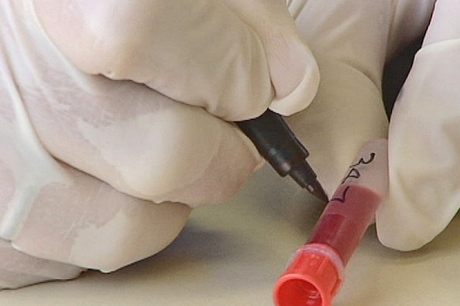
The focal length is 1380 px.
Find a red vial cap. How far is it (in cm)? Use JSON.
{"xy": [309, 284], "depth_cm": 29.9}
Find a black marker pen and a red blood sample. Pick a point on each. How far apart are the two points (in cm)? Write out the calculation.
Black marker pen: pixel (282, 150), depth ≈ 32.4 cm
Red blood sample: pixel (332, 242), depth ≈ 30.8 cm
Difference across the image ≈ 2.4 cm
Depth difference = 32.4 − 30.8 = 1.6 cm
Distance = √(difference across the image² + depth difference²) = √(2.4² + 1.6²) = 2.9 cm
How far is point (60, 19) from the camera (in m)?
0.29
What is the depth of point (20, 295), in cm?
32.0
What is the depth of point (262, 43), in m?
0.31
